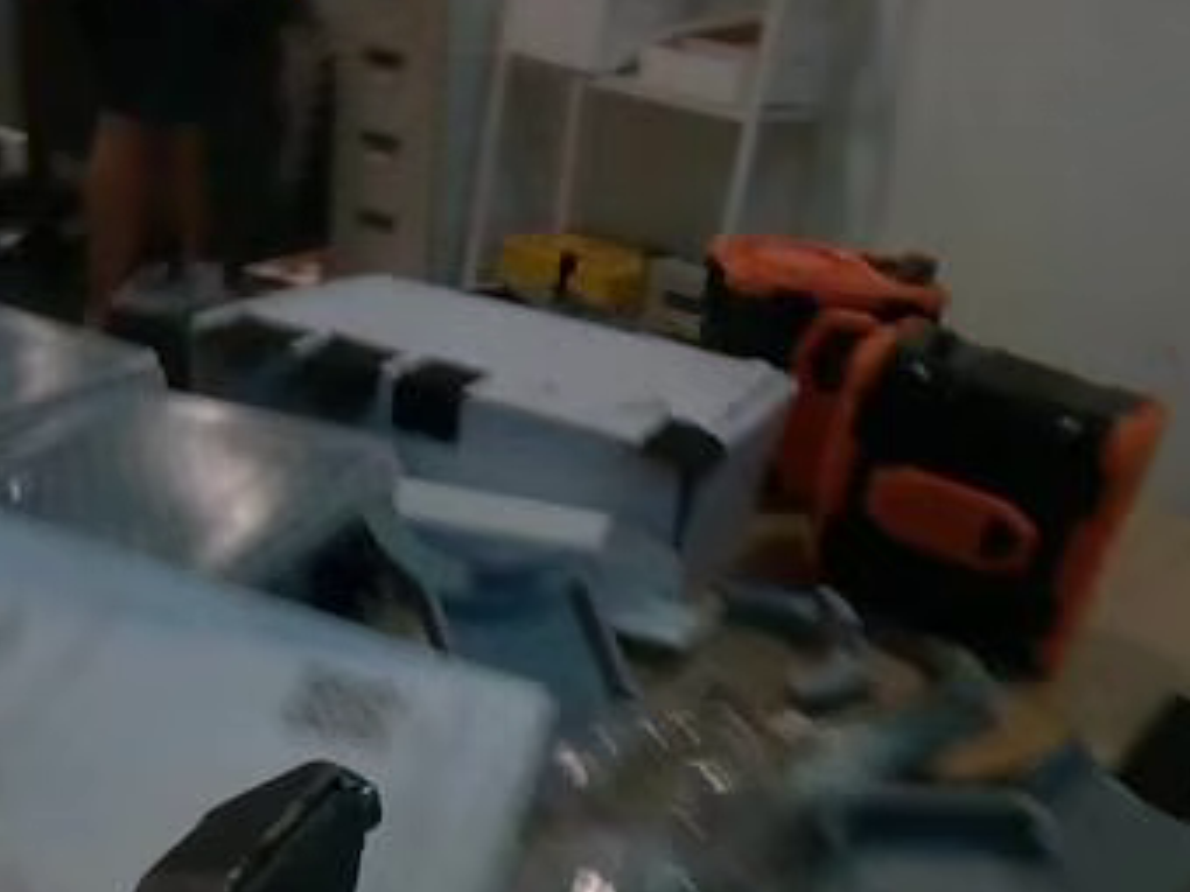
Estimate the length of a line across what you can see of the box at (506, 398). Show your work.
Real size ≈ 19.1 cm
Opposite edges: (230, 309), (762, 481)
Size in the image = √((762 - 230)² + (481 - 309)²) = 559 px
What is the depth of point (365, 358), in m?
0.459
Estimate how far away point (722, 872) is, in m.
0.274
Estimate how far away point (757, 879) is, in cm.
27.7
